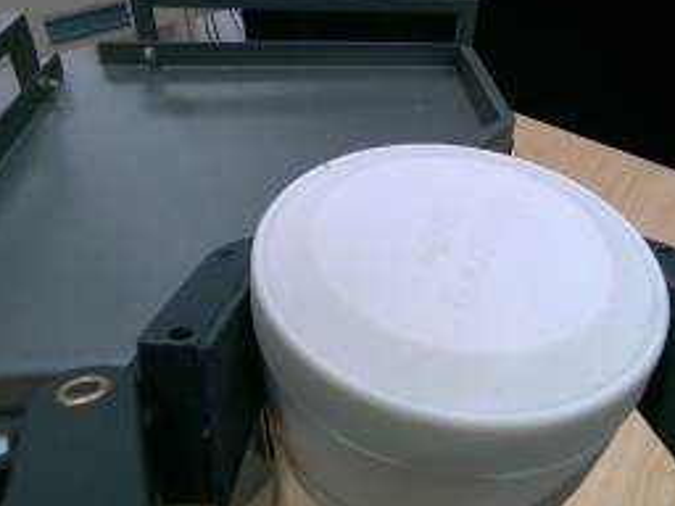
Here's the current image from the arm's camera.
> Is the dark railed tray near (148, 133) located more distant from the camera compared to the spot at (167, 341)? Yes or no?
Yes
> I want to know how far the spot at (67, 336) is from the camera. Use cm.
Around 25.1 cm
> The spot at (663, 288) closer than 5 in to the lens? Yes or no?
Yes
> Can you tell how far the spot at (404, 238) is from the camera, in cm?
Around 7.9 cm
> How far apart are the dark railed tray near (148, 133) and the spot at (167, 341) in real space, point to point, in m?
Around 0.342 m
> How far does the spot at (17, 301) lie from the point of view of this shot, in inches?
Around 10.5 in
